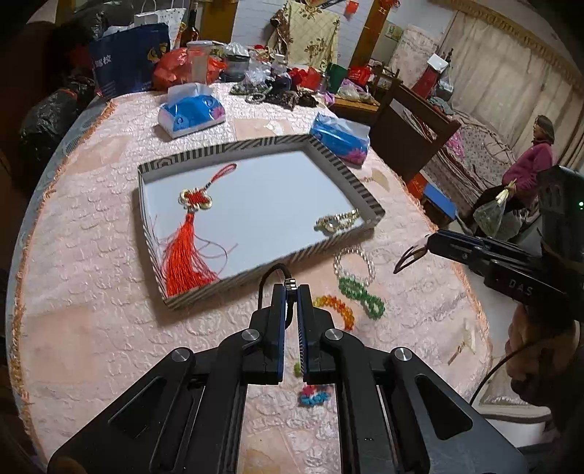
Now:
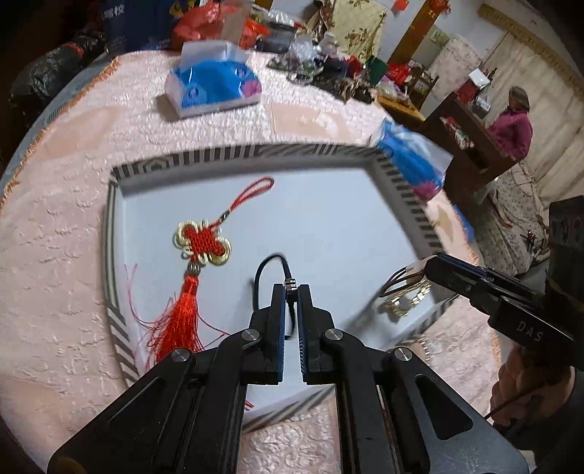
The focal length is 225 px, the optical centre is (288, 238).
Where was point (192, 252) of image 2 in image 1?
[190, 204]
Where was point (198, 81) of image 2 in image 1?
[181, 113]
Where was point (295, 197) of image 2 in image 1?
[251, 172]
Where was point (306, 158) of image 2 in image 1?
[257, 149]
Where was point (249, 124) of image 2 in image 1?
[219, 136]
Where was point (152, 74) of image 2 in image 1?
[145, 111]
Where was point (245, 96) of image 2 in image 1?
[214, 118]
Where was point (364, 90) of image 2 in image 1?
[307, 97]
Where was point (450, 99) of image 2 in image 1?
[393, 85]
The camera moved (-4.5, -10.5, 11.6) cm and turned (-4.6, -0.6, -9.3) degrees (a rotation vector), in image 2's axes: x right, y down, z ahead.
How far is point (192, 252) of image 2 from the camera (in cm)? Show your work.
In image 1: (190, 204)
Lens distortion: too large to triangulate
Depth by eye ≈ 17.4 cm
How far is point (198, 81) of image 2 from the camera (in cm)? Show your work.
In image 1: (181, 113)
Lens distortion: too large to triangulate
Depth by eye ≈ 23.3 cm
